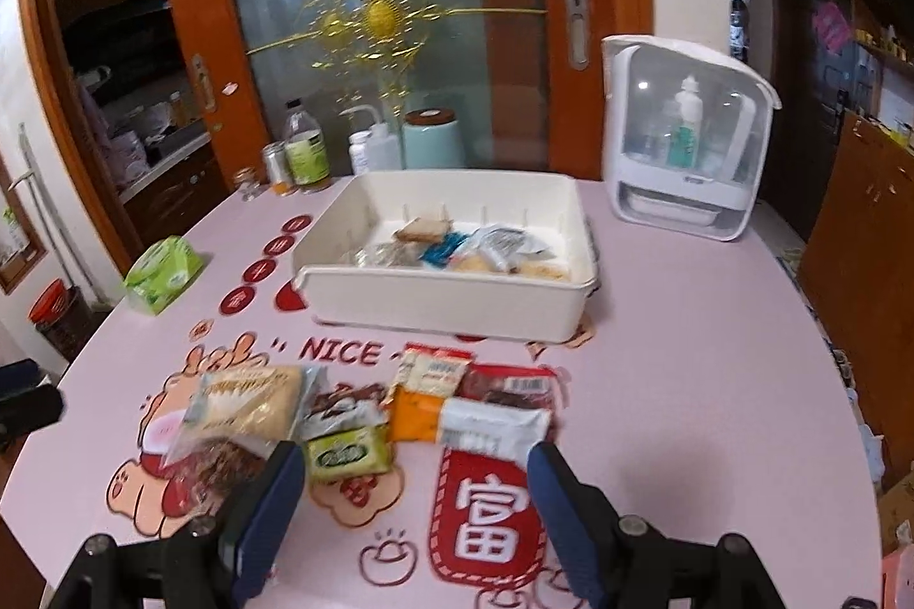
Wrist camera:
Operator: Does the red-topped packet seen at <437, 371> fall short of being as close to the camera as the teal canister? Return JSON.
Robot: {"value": "no"}
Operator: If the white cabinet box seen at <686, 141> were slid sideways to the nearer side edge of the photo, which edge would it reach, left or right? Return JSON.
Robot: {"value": "right"}
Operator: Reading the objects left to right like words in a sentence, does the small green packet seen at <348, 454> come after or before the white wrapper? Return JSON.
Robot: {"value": "before"}
